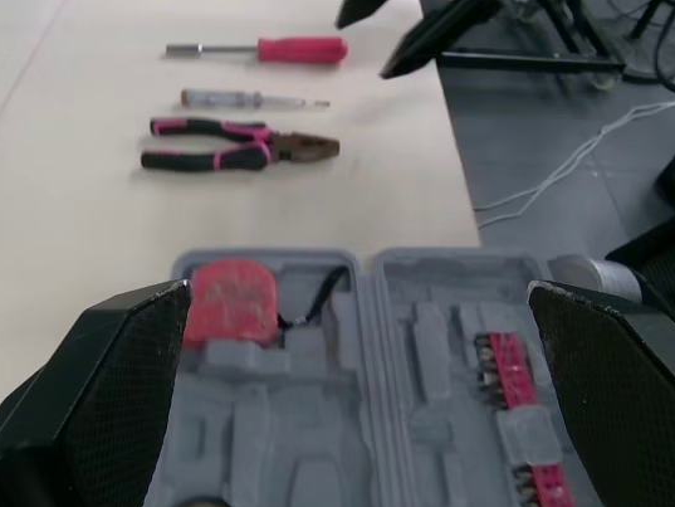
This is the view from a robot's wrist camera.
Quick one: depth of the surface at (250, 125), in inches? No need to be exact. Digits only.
16
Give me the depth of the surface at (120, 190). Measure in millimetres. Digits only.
373
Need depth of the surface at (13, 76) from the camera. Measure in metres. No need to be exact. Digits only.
0.45
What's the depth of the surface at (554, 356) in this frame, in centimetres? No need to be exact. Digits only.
9
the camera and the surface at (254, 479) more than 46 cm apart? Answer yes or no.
No.
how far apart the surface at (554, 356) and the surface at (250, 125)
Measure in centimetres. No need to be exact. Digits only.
36
